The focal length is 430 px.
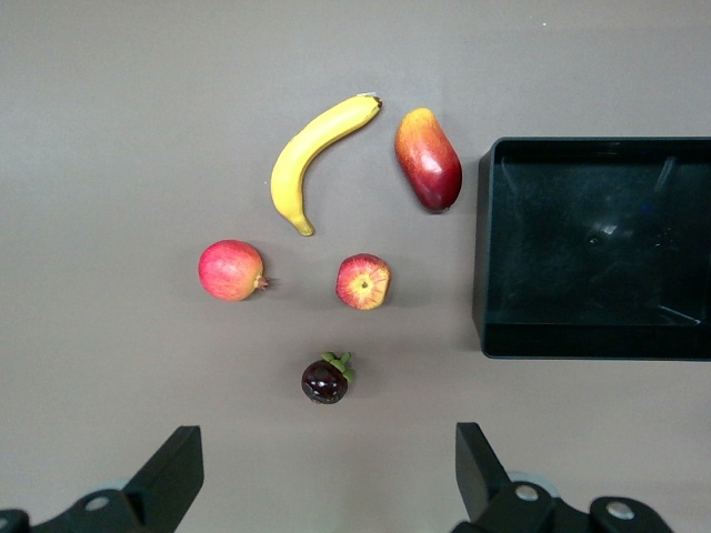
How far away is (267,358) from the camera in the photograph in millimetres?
602

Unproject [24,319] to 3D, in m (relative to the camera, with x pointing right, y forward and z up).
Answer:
(-0.476, 0.608, -0.068)

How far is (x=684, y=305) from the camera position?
55.8 centimetres

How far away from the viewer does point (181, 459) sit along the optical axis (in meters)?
0.132

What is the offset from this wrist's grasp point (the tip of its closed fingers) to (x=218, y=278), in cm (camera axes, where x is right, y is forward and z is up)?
(-15.7, 34.7, 5.4)

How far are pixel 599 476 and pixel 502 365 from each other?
0.731 ft

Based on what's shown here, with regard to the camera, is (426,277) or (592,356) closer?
(592,356)

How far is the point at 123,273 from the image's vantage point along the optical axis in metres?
0.588

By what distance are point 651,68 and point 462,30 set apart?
0.229 m

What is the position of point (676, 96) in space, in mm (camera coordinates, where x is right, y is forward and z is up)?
(381, 513, 211)

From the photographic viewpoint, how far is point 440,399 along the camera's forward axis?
0.601m

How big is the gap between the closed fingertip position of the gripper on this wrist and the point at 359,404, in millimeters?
462

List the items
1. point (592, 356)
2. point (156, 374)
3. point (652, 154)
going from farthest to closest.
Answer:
point (156, 374) → point (652, 154) → point (592, 356)

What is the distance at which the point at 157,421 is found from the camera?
630 millimetres

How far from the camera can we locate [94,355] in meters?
0.614

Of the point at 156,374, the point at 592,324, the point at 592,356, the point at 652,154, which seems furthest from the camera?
the point at 156,374

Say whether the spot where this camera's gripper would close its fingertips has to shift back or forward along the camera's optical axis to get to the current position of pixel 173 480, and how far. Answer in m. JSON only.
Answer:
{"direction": "back", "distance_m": 0.038}

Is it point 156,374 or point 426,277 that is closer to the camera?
point 426,277

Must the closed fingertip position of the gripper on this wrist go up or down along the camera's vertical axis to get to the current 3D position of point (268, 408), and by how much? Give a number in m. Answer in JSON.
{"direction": "down", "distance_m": 0.134}

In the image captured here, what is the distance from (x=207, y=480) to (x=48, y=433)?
249mm

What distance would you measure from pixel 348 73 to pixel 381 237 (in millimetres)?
206

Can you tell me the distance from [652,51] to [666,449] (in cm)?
52.4

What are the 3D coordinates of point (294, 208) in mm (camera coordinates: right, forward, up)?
(-79, 535, 78)

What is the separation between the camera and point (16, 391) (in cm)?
63.0

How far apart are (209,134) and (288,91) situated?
115 millimetres

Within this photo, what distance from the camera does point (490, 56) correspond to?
0.515 m

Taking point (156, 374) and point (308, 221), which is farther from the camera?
point (156, 374)
